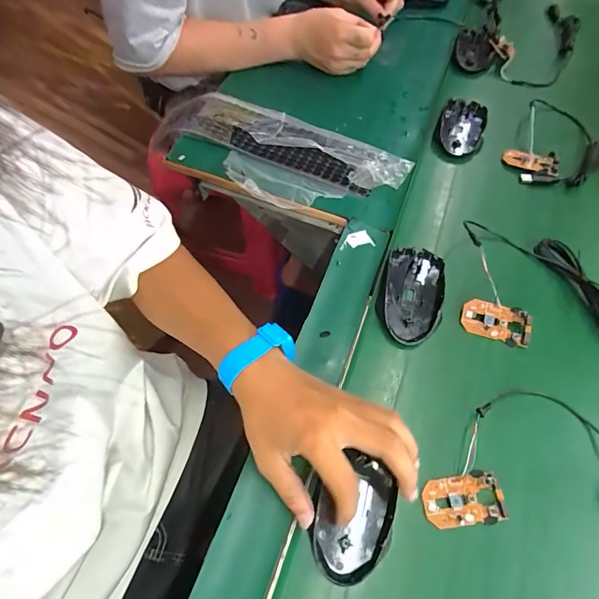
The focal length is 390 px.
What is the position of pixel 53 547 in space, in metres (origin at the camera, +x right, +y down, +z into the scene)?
(-0.215, 0.218, 0.344)

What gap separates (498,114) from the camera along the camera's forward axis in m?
0.581

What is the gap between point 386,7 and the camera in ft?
1.946

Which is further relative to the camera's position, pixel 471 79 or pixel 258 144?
pixel 471 79

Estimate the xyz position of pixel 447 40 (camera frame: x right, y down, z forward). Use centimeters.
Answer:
(24.7, -43.0, 65.3)

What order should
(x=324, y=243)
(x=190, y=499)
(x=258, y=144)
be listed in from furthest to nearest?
(x=324, y=243) > (x=258, y=144) > (x=190, y=499)

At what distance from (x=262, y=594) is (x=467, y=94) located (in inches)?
26.11

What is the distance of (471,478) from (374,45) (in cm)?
55.8

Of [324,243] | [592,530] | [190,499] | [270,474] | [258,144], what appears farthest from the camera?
[324,243]

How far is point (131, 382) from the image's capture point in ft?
1.473

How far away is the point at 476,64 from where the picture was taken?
630mm

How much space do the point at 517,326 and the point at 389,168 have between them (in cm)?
23.3

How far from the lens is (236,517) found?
1.019 feet

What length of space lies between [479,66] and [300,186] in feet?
1.313

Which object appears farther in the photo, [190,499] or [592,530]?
[190,499]

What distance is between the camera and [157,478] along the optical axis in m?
0.421

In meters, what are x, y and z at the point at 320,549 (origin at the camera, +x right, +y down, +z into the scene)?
(0.016, 0.195, 0.306)

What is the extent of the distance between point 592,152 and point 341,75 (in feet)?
1.224

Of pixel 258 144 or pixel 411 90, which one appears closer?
pixel 258 144

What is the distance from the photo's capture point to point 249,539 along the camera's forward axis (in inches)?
12.11

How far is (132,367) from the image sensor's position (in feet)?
1.446

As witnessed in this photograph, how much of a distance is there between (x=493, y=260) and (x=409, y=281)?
11.9cm

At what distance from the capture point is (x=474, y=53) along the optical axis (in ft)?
2.080
